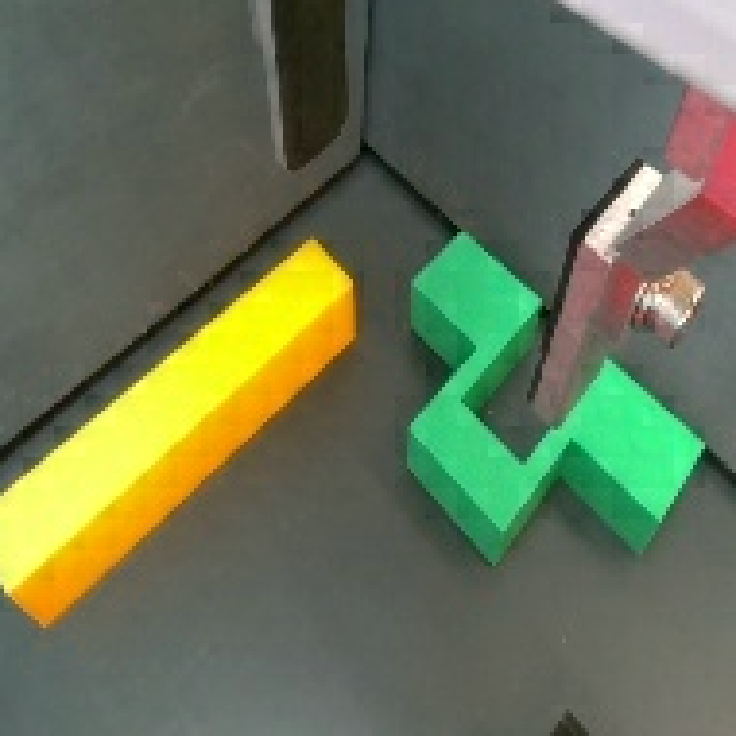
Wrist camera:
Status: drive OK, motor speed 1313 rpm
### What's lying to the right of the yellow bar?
A green zigzag block

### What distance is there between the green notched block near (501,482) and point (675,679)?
10.4 centimetres

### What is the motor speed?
The motor speed is 1313 rpm.

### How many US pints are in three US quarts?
Six pints

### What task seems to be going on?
A gripper seems to be reaching for a block to pick it up.

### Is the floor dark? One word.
Yes

